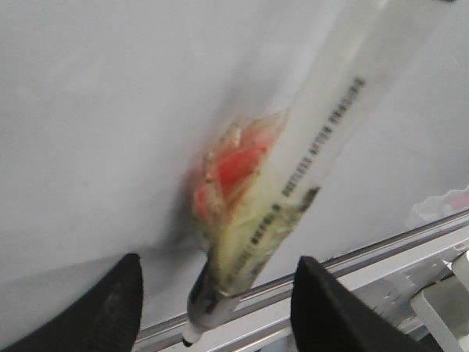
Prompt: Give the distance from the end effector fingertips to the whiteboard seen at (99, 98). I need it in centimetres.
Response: 6.6

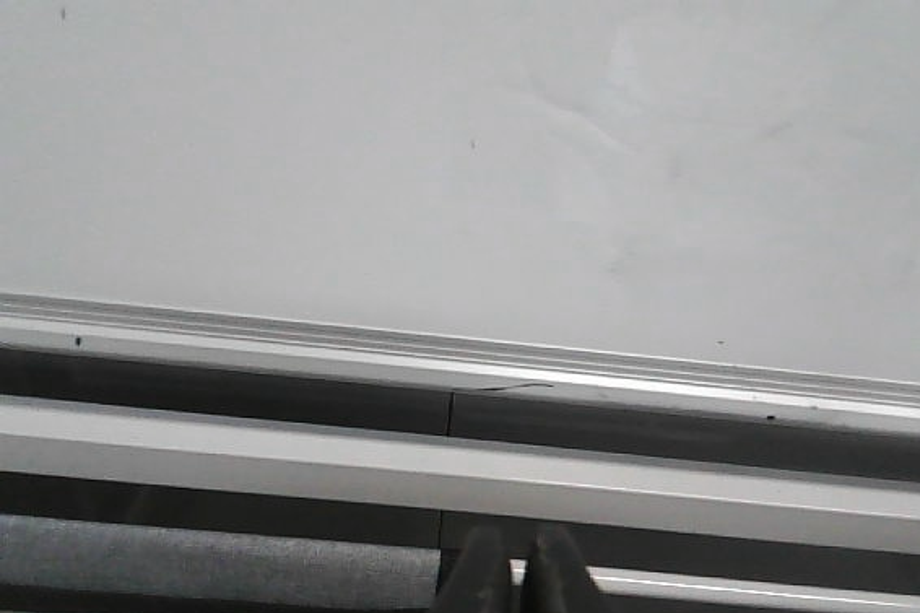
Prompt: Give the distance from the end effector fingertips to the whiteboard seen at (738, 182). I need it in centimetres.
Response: 14.8

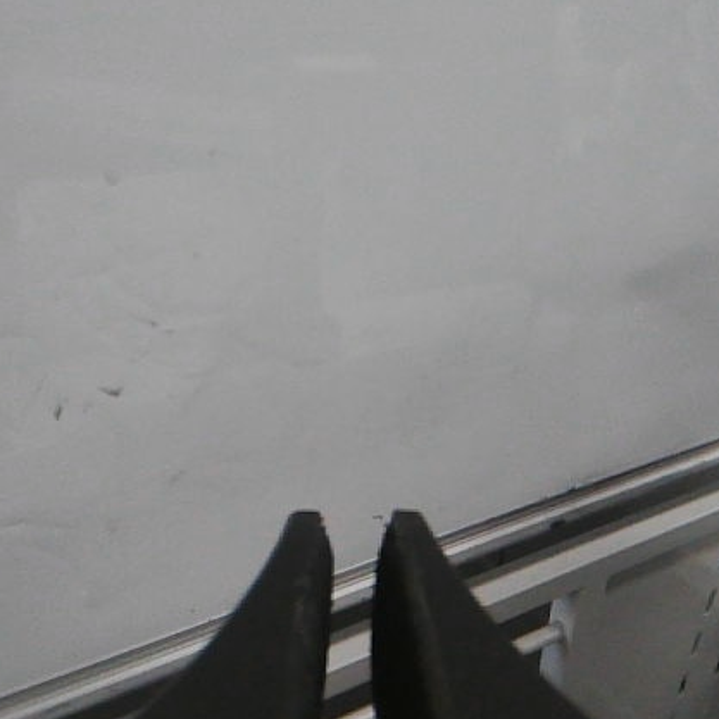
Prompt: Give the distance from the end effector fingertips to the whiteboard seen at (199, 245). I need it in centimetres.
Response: 17.6

